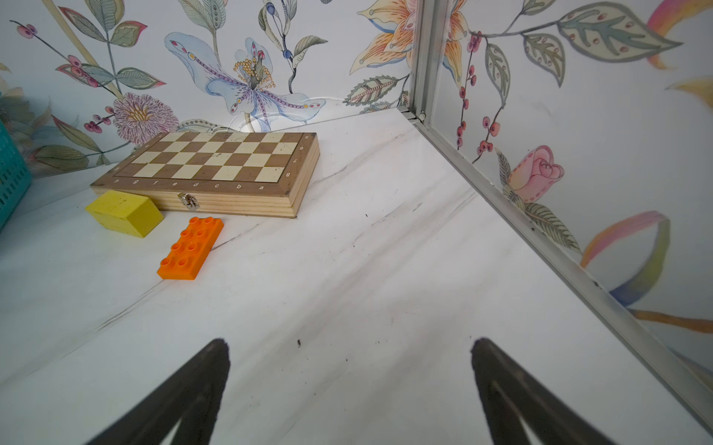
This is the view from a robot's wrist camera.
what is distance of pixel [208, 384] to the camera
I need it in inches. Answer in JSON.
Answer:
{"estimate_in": 3.3}
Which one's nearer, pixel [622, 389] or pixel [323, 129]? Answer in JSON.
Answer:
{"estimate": "pixel [622, 389]"}
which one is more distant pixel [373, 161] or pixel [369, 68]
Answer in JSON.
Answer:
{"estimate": "pixel [369, 68]"}
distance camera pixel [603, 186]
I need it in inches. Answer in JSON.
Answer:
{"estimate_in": 8.7}
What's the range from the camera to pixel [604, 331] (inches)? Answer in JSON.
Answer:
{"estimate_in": 6.6}
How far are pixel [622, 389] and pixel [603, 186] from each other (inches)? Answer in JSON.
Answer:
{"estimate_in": 6.1}
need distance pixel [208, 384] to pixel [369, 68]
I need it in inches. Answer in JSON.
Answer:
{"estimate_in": 18.3}
